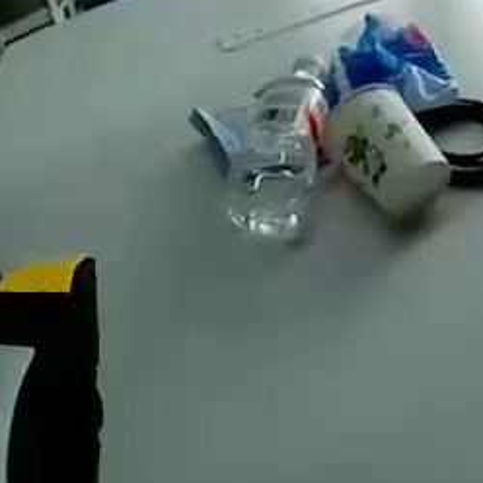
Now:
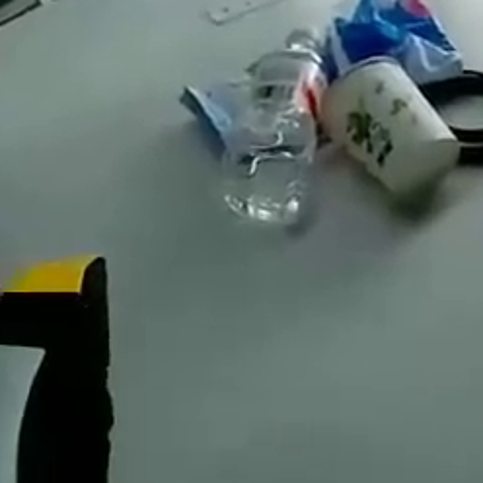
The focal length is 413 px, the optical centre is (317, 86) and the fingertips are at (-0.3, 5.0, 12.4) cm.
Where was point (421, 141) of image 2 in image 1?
[413, 163]
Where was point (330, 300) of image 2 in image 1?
[324, 311]
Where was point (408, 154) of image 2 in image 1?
[400, 176]
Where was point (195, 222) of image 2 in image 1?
[199, 239]
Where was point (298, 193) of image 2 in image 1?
[298, 210]
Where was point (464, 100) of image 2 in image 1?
[459, 126]
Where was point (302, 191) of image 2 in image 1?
[302, 208]
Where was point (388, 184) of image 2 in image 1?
[382, 203]
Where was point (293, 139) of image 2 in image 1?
[294, 159]
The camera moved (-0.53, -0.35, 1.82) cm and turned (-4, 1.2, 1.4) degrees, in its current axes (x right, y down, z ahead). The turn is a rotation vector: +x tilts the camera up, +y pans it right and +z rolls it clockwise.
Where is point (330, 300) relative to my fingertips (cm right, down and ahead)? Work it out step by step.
Same point in image 1: (324, 311)
Lens distortion: too large to triangulate
Depth by eye ≈ 21.3 cm
Right of the camera ≈ 0.7 cm
Down from the camera ≈ 12.2 cm
Offset = (right, down, depth) − fingertips = (0.7, 12.2, 21.3) − (-0.3, 5.0, 12.4) = (1.0, 7.2, 8.9) cm
If I closed now, would that point be between the fingertips? no
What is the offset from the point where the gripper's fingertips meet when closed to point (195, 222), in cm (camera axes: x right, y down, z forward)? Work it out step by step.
Same point in image 1: (199, 239)
Lens distortion: too large to triangulate
Depth by eye ≈ 27.4 cm
Right of the camera ≈ -8.7 cm
Down from the camera ≈ 9.7 cm
Offset = (right, down, depth) − fingertips = (-8.7, 9.7, 27.4) − (-0.3, 5.0, 12.4) = (-8.4, 4.7, 15.0) cm
If I closed now, would that point be between the fingertips? no
